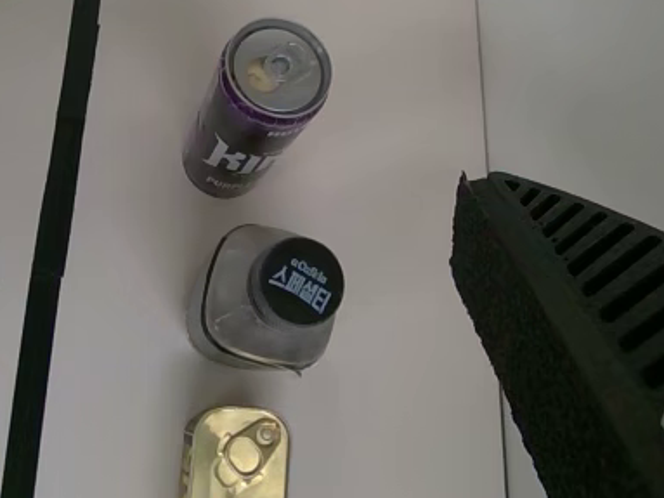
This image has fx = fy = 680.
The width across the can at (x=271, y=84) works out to five centimetres.
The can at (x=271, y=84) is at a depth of thirty-four centimetres.
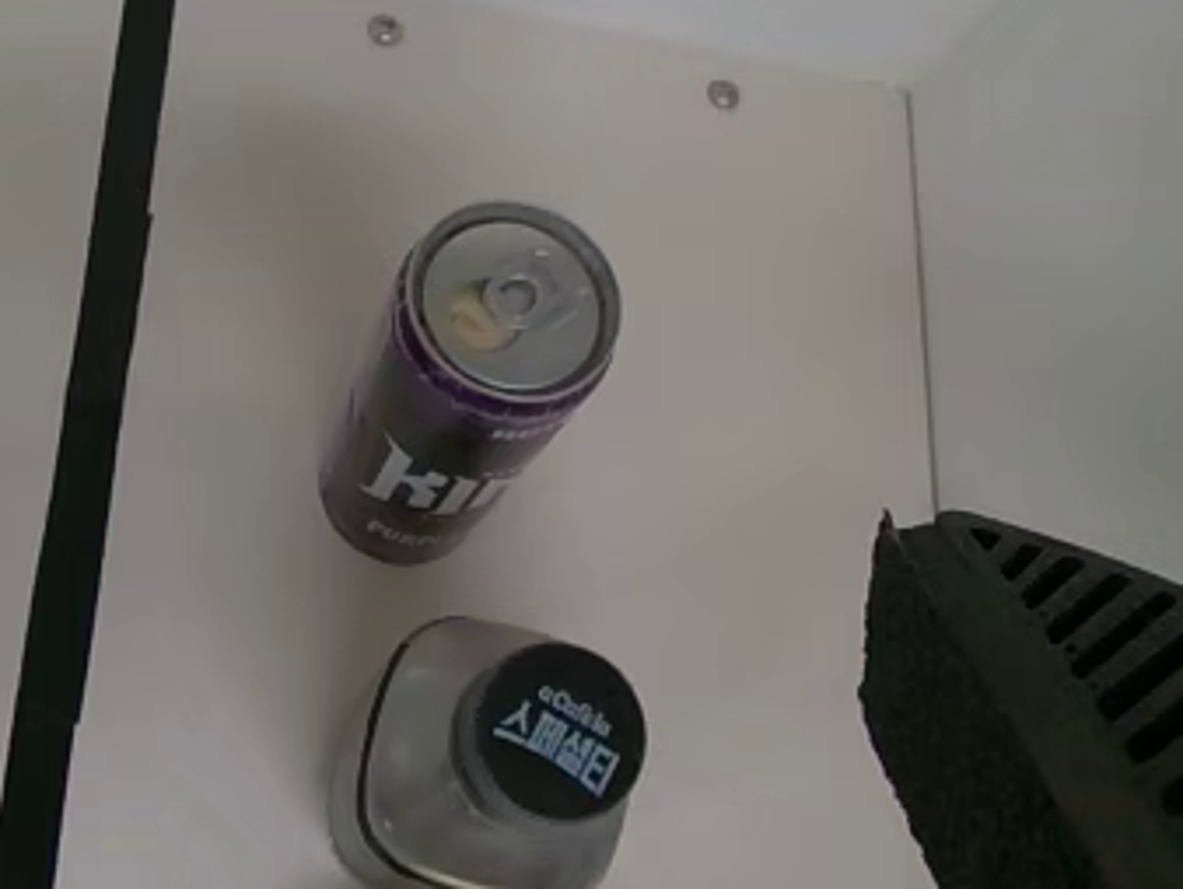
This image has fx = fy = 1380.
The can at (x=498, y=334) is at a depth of thirty-four centimetres.
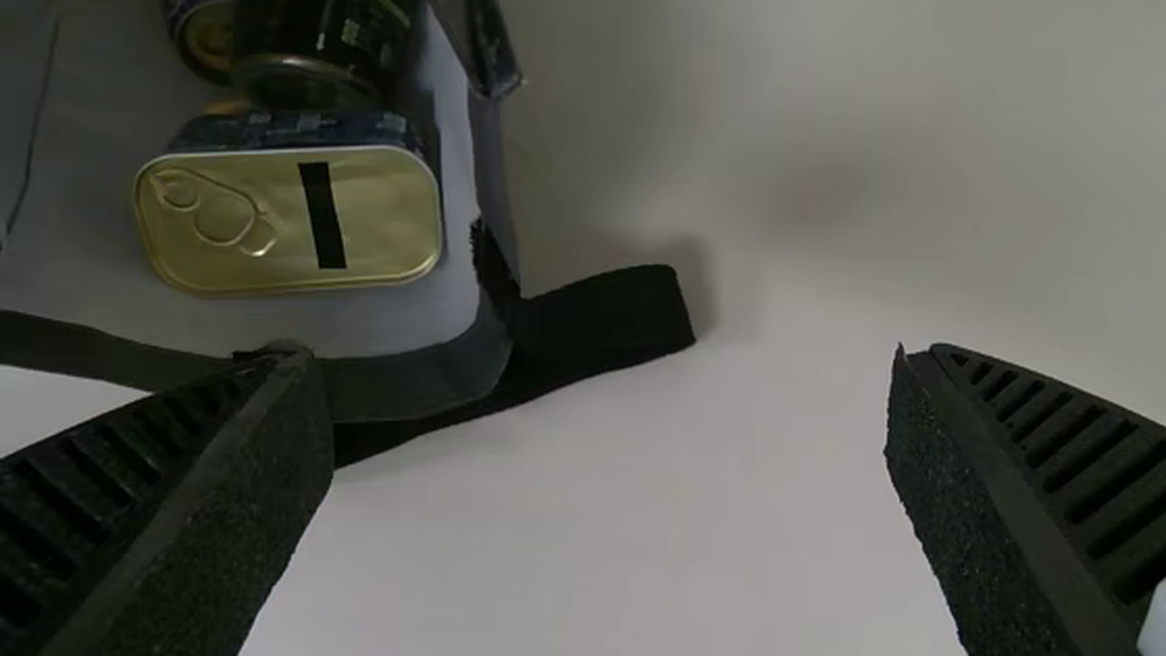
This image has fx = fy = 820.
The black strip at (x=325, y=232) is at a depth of thirty centimetres.
